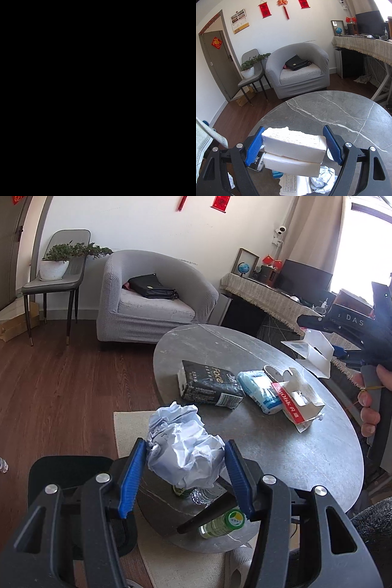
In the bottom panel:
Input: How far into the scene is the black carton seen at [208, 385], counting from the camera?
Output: It's roughly 7.7in from the lens.
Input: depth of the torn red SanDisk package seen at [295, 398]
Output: Roughly 9.2in from the viewpoint.
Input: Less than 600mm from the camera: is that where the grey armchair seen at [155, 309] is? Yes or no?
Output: no
